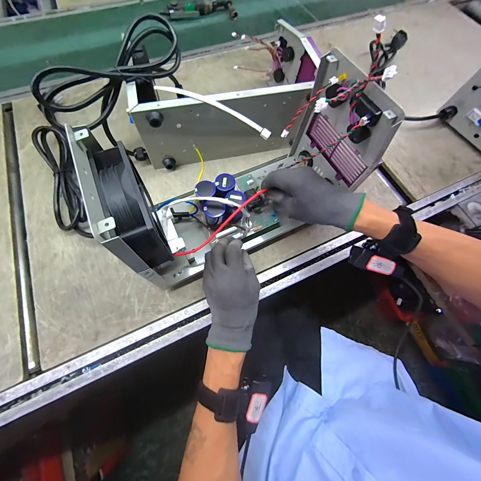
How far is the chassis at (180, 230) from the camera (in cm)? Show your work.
Edge pixels: (83, 205), (403, 115)
True size ~ 50.1 cm
Size in pixels = sqrt((403 - 83)**2 + (205 - 115)**2) = 332 px
Focal length ~ 230 px
Distance from the camera = focal length * true size / size in pixels = 230 * 50.1 / 332 = 34.7 cm
